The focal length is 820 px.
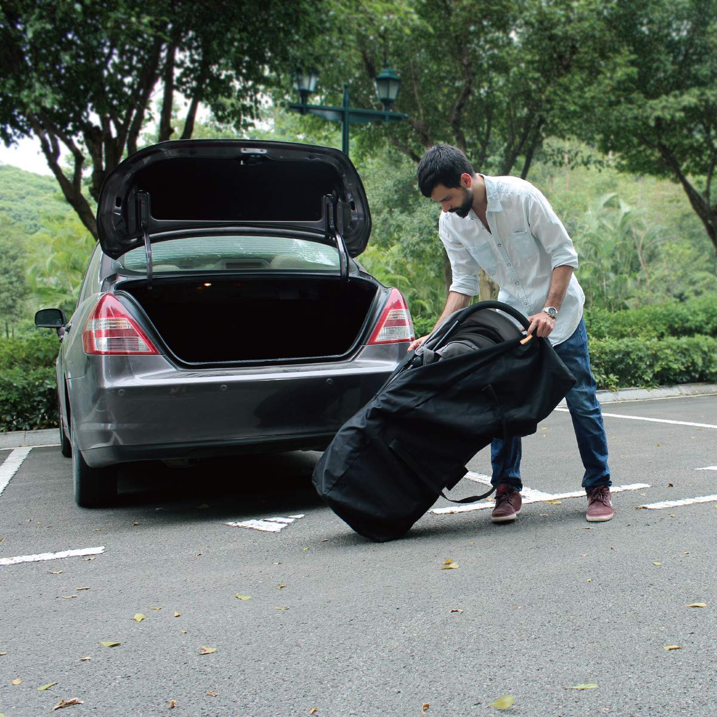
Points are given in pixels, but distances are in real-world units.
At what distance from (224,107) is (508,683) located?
11940 mm

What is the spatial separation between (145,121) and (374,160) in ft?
50.6

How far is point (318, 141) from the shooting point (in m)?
21.4

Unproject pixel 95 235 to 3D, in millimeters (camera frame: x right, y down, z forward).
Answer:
(-4400, -2053, 13719)

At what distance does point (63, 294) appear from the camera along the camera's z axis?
68.2 feet

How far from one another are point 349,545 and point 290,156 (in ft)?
7.00

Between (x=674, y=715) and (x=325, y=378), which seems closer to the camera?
(x=674, y=715)

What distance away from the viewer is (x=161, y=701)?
7.21 ft

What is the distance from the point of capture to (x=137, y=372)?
3.97 m

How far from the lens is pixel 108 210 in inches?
173

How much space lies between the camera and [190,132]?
13.2 m

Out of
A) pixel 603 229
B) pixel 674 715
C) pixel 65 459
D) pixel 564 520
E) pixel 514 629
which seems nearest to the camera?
pixel 674 715

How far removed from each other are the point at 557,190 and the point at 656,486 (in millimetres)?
58463

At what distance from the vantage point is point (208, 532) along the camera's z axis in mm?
4051

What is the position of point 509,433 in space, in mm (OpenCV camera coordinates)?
(656, 325, 3553)

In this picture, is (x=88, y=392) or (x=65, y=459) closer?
(x=88, y=392)

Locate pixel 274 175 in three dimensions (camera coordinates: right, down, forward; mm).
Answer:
(-483, -1050, 4719)

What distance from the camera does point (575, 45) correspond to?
16.2 m

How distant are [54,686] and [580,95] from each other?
1553 cm

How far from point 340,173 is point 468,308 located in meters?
1.45

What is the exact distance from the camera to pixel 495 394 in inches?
140

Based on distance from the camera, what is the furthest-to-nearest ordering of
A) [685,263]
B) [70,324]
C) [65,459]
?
1. [685,263]
2. [65,459]
3. [70,324]
